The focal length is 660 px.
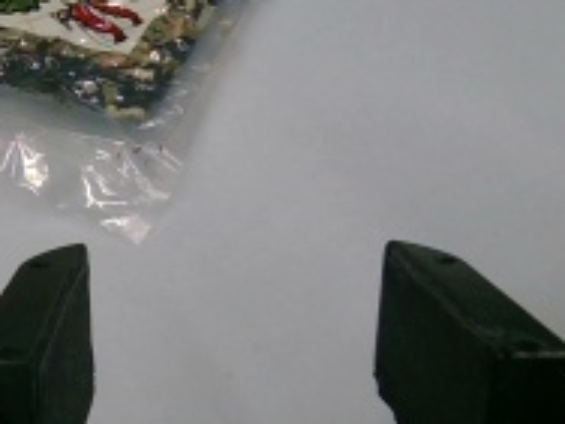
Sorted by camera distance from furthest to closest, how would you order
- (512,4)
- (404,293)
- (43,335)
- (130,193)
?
(512,4)
(130,193)
(404,293)
(43,335)

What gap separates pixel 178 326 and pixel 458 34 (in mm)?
204

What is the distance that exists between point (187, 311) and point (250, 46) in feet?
0.483

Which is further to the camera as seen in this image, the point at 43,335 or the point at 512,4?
the point at 512,4

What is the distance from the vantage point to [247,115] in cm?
28.3

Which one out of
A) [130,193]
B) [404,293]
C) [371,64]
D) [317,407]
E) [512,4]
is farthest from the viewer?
[512,4]

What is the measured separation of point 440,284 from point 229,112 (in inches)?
8.10

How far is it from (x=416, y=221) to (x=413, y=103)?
0.066 m

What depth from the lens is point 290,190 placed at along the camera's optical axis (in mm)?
258

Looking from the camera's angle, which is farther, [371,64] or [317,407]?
[371,64]

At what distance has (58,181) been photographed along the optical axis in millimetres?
248

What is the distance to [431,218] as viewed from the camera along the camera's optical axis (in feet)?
0.834

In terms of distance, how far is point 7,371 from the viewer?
66 mm

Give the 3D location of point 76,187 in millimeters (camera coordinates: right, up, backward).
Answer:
(-80, 9, -247)

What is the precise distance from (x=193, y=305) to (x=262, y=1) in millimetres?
182

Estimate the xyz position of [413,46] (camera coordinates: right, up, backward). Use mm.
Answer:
(59, 77, -321)

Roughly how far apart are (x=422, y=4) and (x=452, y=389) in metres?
0.295

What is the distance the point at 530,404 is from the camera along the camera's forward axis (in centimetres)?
7.4

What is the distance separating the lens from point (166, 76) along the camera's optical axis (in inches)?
11.03

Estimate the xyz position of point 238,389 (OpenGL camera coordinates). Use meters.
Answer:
(-0.014, -0.056, -0.203)

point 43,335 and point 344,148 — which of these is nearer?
point 43,335

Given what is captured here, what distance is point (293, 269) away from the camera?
23.4 centimetres

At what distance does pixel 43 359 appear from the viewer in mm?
69
